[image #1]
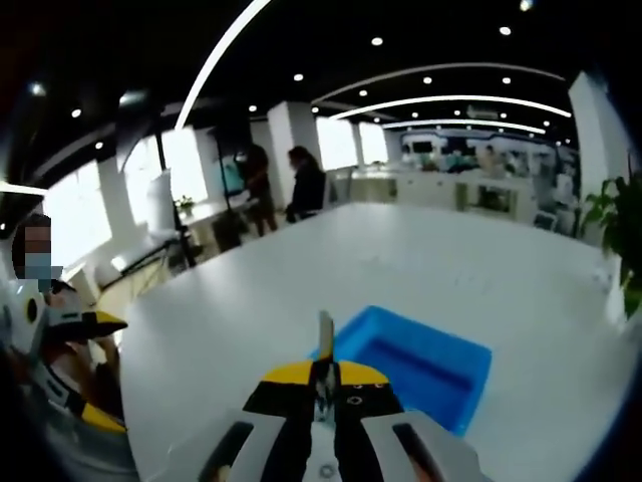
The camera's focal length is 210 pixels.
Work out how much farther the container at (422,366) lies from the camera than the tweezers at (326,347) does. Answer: 12.5 cm
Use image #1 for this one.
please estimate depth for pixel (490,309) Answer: 27.1 cm
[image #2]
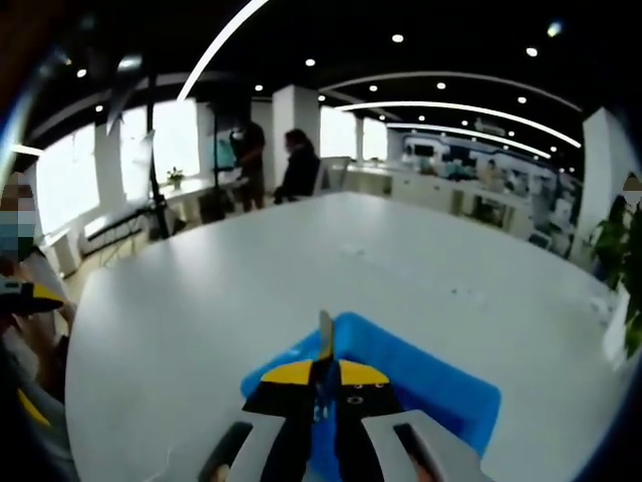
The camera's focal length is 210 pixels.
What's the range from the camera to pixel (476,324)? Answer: 23.9 cm
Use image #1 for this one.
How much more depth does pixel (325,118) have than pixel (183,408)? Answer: 395.1 cm
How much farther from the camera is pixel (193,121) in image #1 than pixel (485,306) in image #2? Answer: 260.5 cm
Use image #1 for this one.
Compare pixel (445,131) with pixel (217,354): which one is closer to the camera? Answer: Pixel (217,354)
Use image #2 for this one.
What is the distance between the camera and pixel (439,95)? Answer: 278.6 cm
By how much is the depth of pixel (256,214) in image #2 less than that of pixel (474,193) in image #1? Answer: 212.9 cm
